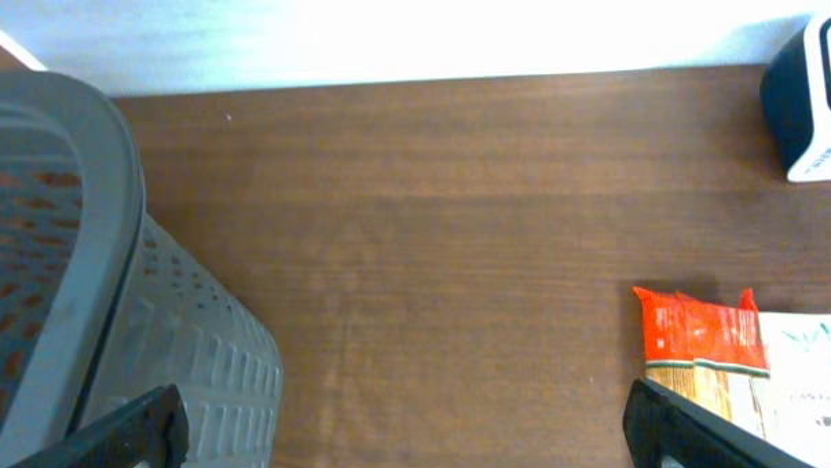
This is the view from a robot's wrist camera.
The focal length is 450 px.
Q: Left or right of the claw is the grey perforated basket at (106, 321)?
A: Should be left.
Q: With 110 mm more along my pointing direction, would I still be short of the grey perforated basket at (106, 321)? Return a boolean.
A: false
